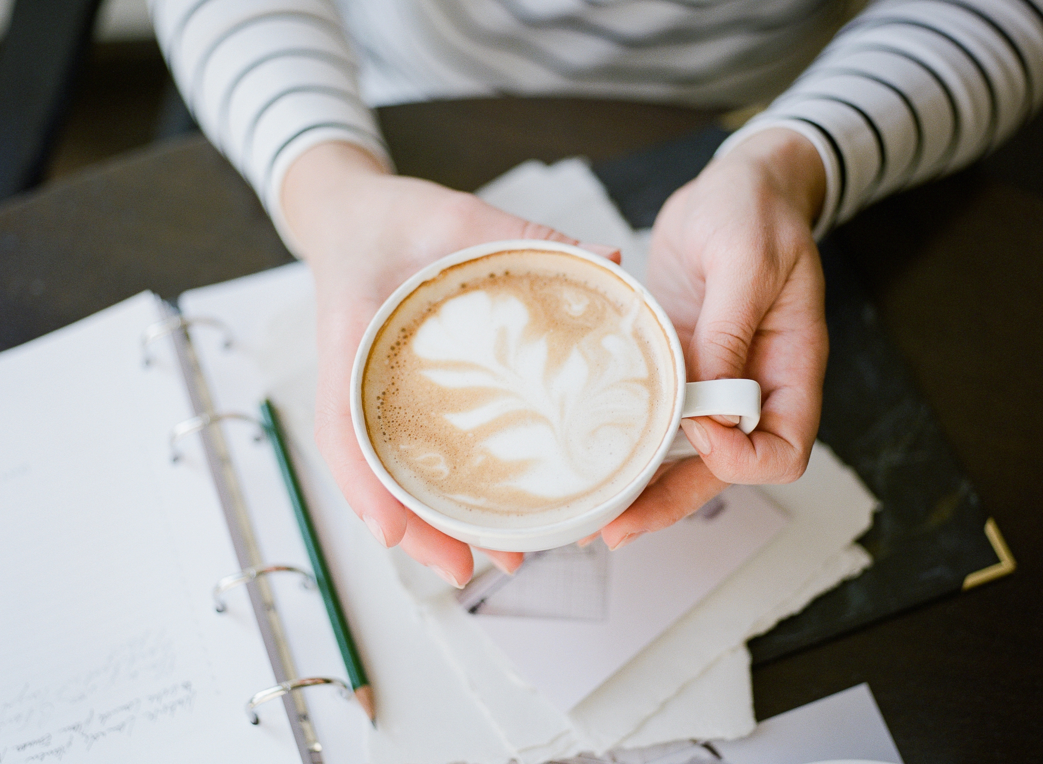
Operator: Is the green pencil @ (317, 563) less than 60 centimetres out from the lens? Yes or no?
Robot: yes
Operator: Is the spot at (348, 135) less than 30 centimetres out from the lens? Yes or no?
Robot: no
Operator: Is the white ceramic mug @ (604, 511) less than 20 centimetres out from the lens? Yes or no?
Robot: no
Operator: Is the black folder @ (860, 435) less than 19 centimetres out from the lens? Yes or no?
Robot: no
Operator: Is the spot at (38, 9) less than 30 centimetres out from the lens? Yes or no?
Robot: no
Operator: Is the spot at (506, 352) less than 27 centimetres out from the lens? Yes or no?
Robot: no
